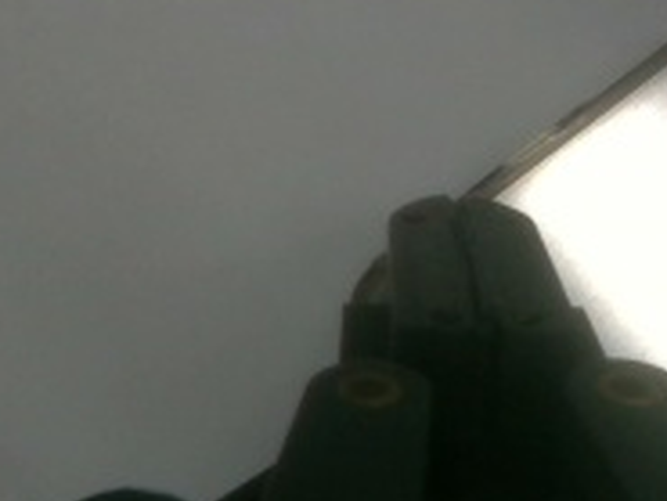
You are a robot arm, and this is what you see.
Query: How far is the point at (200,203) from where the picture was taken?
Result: Maybe 5.4 inches.
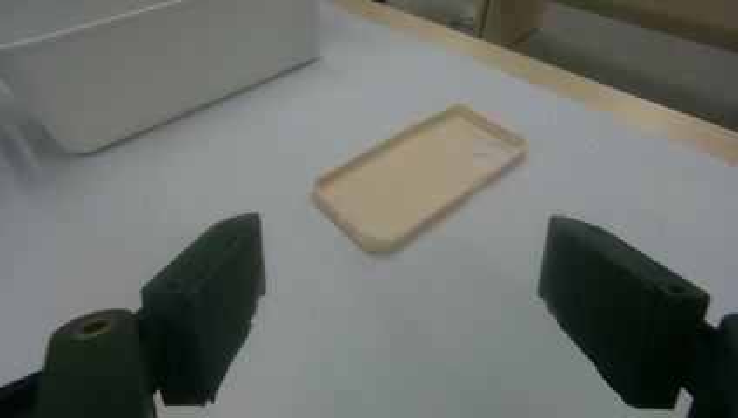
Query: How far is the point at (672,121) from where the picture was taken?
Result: Maybe 14.9 inches.
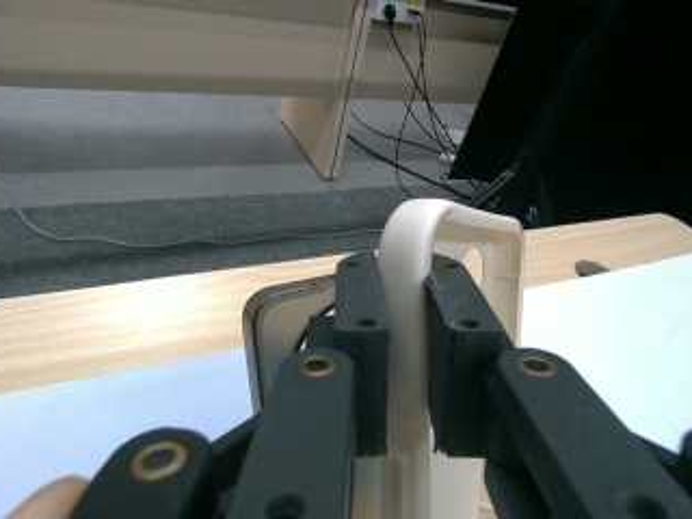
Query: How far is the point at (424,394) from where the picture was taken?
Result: Maybe 3.7 inches.
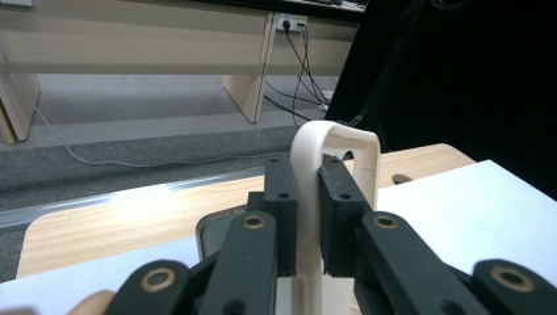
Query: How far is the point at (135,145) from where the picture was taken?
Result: Maybe 57.5 inches.
